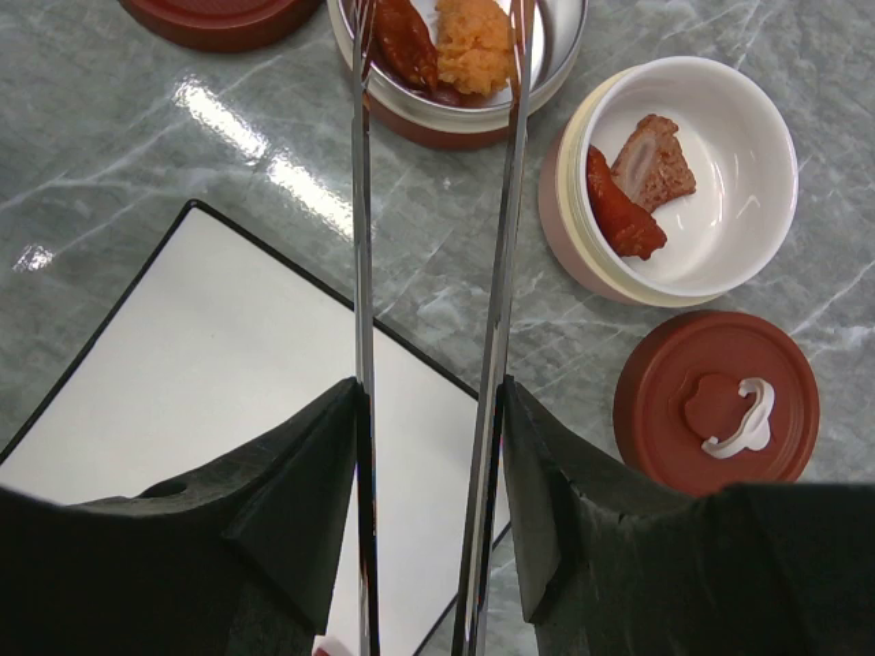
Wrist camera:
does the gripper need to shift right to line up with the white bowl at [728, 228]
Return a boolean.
True

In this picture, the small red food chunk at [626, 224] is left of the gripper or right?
Right

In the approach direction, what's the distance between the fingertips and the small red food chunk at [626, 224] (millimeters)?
111 millimeters

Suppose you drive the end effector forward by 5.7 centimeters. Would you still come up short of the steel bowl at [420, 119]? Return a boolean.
True

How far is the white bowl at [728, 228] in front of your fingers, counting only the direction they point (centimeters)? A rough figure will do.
14 centimeters

